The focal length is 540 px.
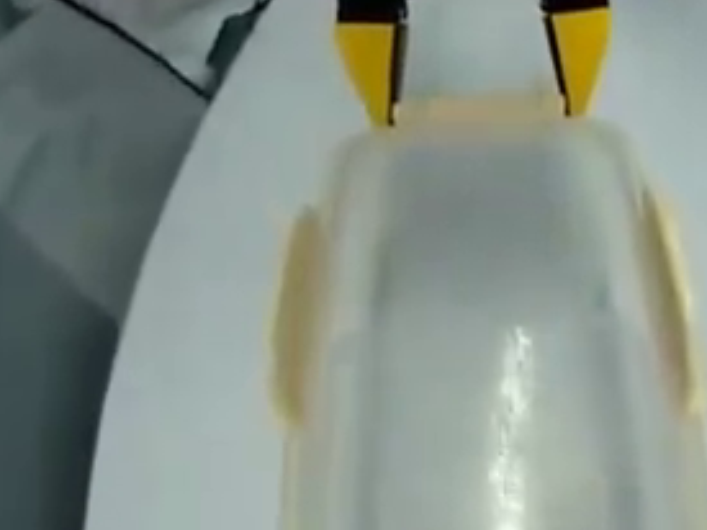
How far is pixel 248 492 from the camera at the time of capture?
22.4 cm

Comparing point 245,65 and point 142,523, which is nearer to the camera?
point 142,523

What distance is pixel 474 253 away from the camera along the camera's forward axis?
21.0 cm

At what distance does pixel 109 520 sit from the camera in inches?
9.32

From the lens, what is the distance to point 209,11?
0.790m

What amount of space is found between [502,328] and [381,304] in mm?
48

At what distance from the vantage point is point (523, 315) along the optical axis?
0.620ft

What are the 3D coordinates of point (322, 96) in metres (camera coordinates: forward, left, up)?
(0.389, 0.027, 0.124)

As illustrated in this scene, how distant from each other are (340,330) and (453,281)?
47 mm

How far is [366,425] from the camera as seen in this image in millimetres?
184

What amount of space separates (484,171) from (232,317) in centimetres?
14.6

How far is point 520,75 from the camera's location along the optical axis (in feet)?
1.161

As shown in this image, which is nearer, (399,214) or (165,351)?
(399,214)

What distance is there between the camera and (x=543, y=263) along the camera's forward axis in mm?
199

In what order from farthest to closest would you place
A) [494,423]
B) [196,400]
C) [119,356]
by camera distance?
[119,356], [196,400], [494,423]

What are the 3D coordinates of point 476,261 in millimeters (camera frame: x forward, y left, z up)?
(208, -47, 2)

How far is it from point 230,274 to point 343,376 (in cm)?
13.0

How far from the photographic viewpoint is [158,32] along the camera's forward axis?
783 mm

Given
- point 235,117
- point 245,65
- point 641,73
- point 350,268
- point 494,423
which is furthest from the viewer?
point 245,65

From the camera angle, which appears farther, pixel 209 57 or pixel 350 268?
pixel 209 57

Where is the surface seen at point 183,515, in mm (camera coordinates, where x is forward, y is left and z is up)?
(227, 85, -108)

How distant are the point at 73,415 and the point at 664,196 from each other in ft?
1.170

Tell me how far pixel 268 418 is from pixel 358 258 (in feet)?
0.275
